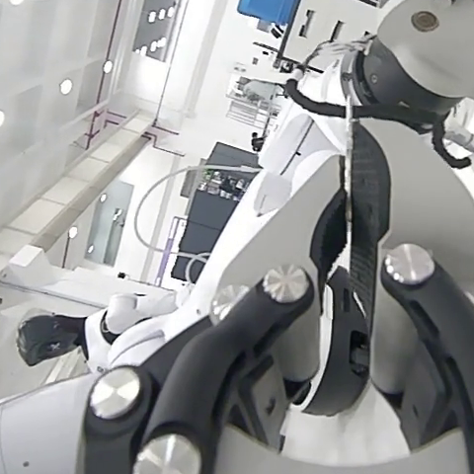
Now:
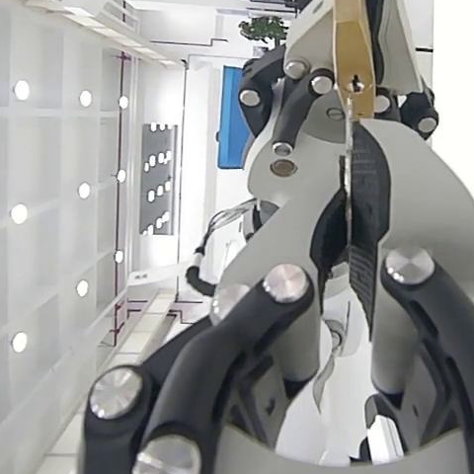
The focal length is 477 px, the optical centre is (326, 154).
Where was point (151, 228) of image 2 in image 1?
[145, 49]
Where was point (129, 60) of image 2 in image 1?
out of view
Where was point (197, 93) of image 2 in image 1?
out of view
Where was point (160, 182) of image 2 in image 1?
[164, 5]
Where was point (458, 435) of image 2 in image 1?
on the gripper
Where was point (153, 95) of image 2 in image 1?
out of view
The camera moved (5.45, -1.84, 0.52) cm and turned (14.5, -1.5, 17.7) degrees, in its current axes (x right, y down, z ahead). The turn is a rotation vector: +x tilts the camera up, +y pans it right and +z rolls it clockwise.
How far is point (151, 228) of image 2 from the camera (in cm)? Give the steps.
Same point in image 1: (145, 49)
Lens distortion: small
Corrected for the turn = (145, 49) rotated by (-14.5, 1.5, -17.7) degrees = (156, 227)
Parallax in x = 156 − 151 = 5 px, too small to triangulate
Depth by eye ≈ 594.8 cm
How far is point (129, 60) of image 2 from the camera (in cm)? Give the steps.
Same point in image 1: out of view, so can't triangulate
Depth by eye ≈ 613.9 cm
